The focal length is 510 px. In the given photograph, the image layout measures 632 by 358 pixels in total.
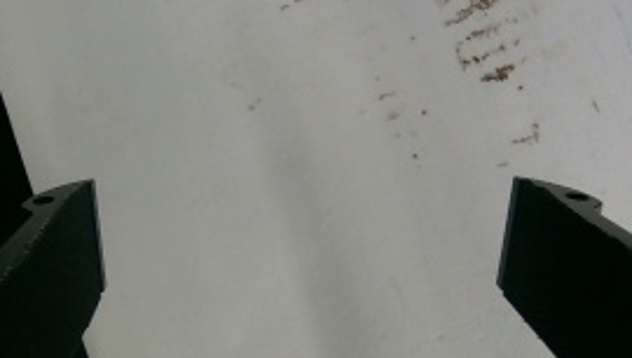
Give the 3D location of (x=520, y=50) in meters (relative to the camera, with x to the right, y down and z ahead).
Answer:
(0.097, -0.062, 0.259)

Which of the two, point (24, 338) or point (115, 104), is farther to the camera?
point (115, 104)

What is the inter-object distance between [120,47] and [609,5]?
24.0 centimetres

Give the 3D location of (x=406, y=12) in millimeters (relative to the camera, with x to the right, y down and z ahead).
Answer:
(43, -82, 257)

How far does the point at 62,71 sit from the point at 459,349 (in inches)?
9.49

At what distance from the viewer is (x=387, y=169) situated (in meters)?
0.25

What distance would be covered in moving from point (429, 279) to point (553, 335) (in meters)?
0.16

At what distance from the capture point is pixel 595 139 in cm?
26.0

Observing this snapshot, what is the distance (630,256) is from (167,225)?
208 mm

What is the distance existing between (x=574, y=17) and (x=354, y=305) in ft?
0.57

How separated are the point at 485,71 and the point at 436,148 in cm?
4.4

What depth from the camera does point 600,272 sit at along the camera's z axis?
0.08 m

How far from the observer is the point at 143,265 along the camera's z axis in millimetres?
247

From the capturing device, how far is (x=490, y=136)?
10.12 inches

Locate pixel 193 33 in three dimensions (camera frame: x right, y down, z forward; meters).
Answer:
(-0.062, -0.074, 0.251)

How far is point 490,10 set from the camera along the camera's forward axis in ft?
0.85

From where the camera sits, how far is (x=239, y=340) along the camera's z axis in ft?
0.81

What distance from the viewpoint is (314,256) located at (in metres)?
0.25

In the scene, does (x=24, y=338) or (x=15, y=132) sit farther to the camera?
(x=15, y=132)

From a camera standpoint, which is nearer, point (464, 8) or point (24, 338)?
point (24, 338)

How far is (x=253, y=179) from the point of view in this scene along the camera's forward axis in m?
0.25
